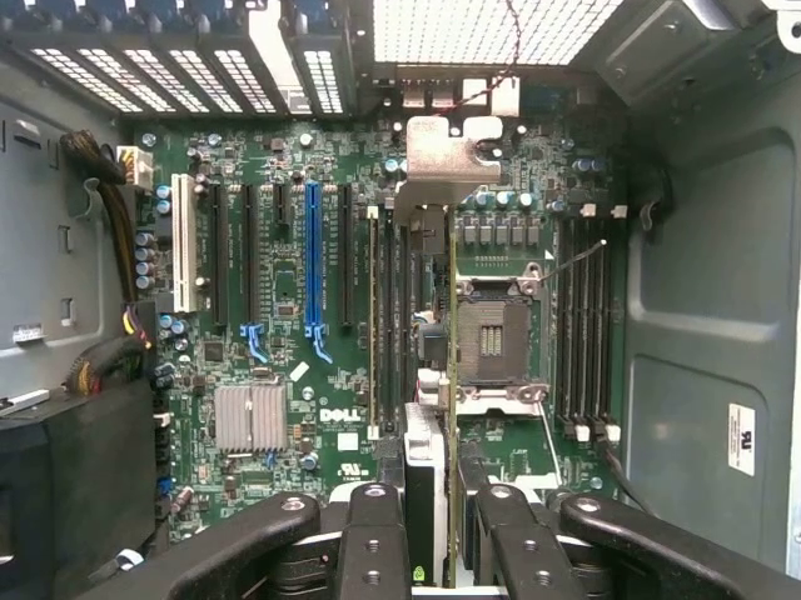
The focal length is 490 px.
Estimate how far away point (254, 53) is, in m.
0.224
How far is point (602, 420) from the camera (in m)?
0.325
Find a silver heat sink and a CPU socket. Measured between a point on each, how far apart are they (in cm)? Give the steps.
Silver heat sink: pixel (249, 416), depth ≈ 31.5 cm
CPU socket: pixel (492, 335), depth ≈ 32.4 cm
Difference in the image plane ≈ 16.5 cm
Depth difference = 32.4 − 31.5 = 0.9 cm
Total distance = √(difference in the image plane² + depth difference²) = √(16.5² + 0.9²) = 16.5 cm
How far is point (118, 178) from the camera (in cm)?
26.5
